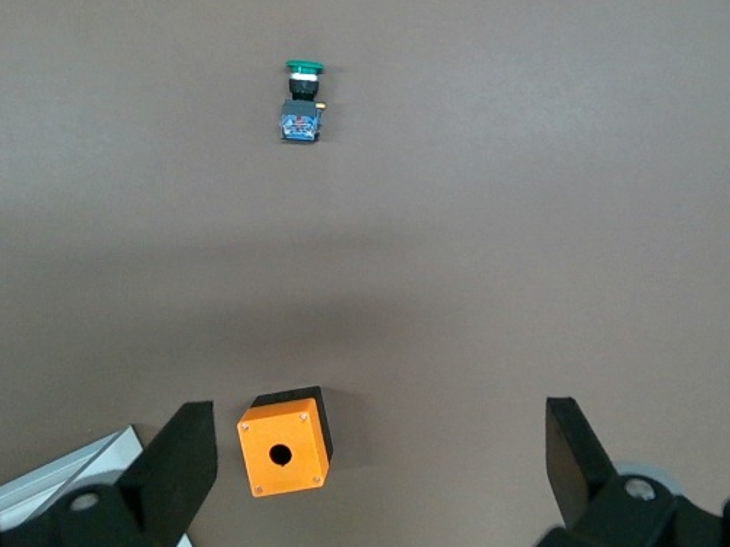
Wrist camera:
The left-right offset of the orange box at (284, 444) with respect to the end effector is 4.6 in left.
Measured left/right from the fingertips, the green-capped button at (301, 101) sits 3.9 in left.
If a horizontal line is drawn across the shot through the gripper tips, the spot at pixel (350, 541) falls below it.
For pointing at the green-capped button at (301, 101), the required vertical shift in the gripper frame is up.
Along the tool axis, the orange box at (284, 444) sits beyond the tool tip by 14.2 in.
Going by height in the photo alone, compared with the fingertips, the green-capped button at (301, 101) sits higher.
